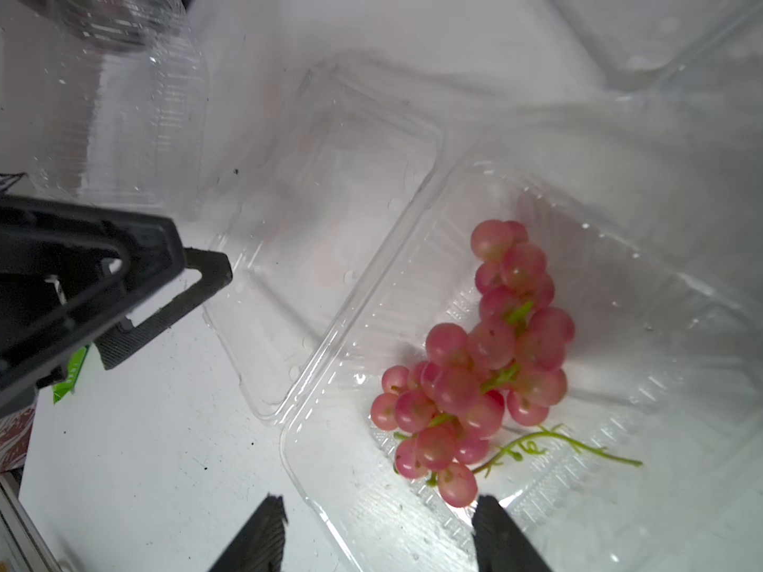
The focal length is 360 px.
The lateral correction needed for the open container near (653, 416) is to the right.
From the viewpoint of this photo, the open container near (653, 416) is 15.1 centimeters away.
